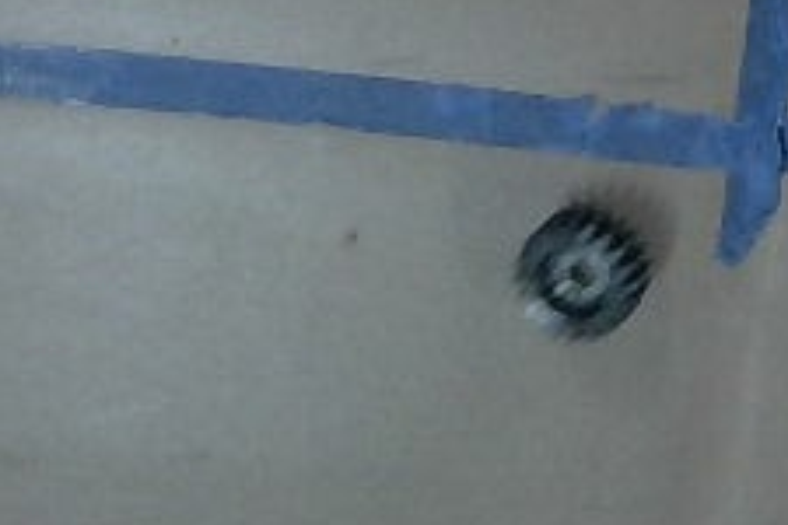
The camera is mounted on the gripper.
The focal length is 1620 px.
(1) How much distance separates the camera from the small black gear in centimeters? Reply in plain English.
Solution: The camera is 28.8 centimeters from the small black gear.
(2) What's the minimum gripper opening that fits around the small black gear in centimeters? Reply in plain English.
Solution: I'd put it at 2.3 centimeters.
